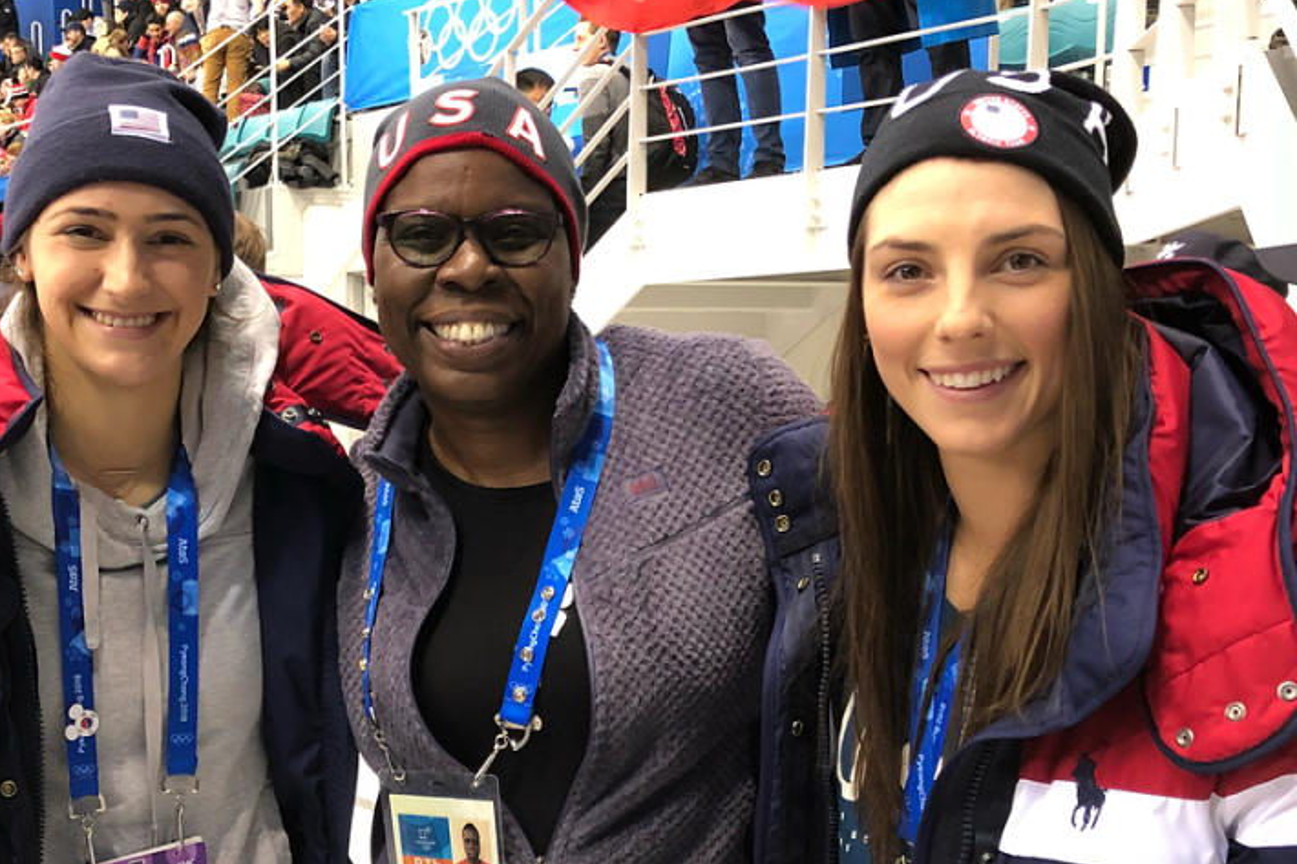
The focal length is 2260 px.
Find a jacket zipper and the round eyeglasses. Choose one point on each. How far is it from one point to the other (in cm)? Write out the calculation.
Jacket zipper: pixel (41, 788), depth ≈ 167.4 cm
Round eyeglasses: pixel (485, 229), depth ≈ 165.6 cm
Gap across the image ≈ 52.5 cm
Depth gap = 167.4 − 165.6 = 1.8 cm
Distance = √(gap across the image² + depth gap²) = √(52.5² + 1.8²) = 52.5 cm
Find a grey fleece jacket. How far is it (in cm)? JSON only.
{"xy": [642, 762], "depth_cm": 160.8}
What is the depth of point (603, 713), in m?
1.59
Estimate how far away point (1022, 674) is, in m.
1.36
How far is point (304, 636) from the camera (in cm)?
175.5
